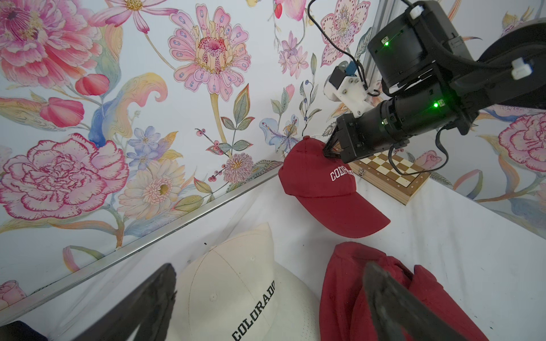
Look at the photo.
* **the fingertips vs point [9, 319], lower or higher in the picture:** higher
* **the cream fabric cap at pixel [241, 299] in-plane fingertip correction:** left 3.6 centimetres; down 15.8 centimetres
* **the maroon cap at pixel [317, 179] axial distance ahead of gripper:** 24.5 centimetres
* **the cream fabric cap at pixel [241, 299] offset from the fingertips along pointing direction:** 8.1 centimetres
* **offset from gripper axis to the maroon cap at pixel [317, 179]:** right 8.7 centimetres; down 9.4 centimetres
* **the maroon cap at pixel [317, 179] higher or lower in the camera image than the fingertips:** higher
